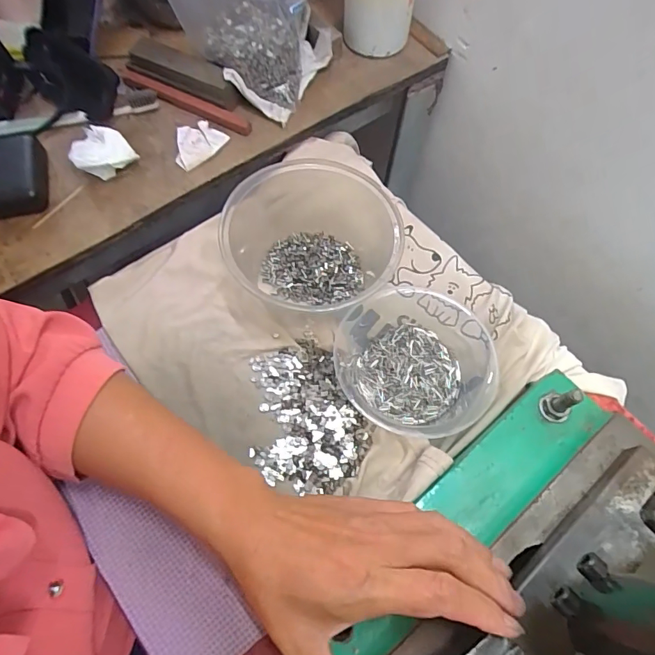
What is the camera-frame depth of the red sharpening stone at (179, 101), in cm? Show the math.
Edges: (122, 74), (251, 129)
Real size parallel to the image plane ≈ 14.1 cm
Size in the image = √((251 - 122)² + (129 - 74)²) = 140 px
Focal length ≈ 460 px
Depth = focal length · real size / size in the image = 460 · 14.1 / 140 = 46.3 cm
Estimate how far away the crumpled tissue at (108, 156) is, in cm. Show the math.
Edges: (87, 127), (123, 169)
Real size parallel to the image plane ≈ 5.1 cm
Size in the image = √((123 - 87)² + (169 - 127)²) = 55 px
Depth = focal length · real size / size in the image = 460 · 5.1 / 55 = 42.7 cm
